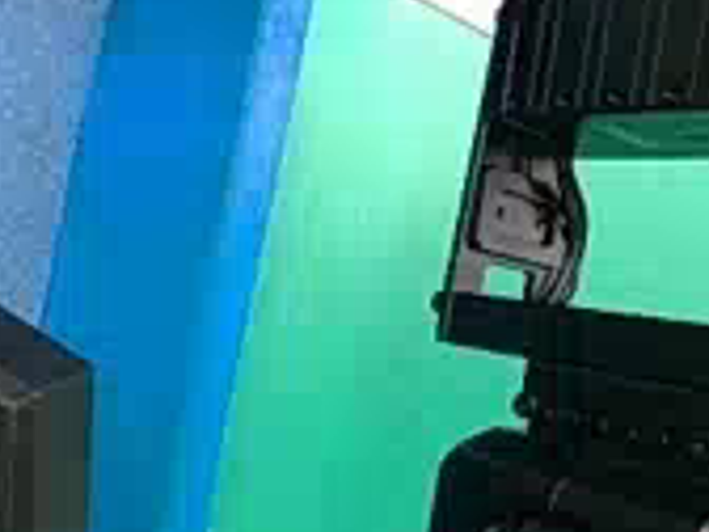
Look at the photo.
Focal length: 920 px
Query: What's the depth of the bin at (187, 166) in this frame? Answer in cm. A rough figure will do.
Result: About 29 cm
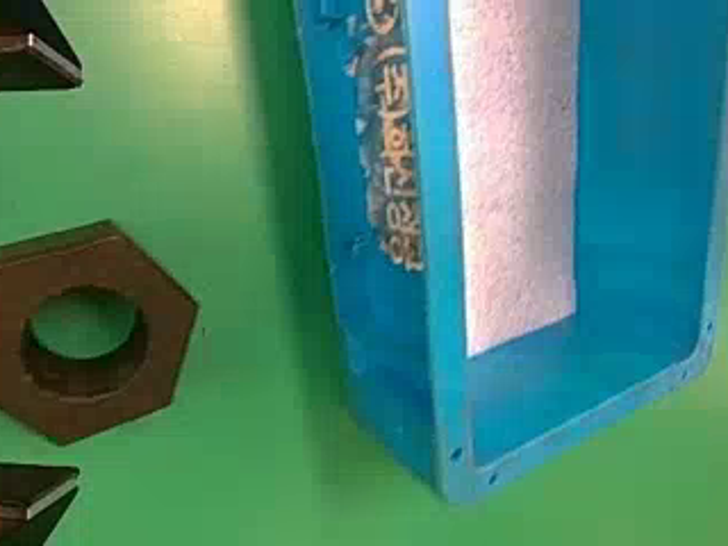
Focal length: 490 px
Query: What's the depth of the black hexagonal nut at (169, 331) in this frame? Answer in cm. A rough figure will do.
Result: About 22 cm
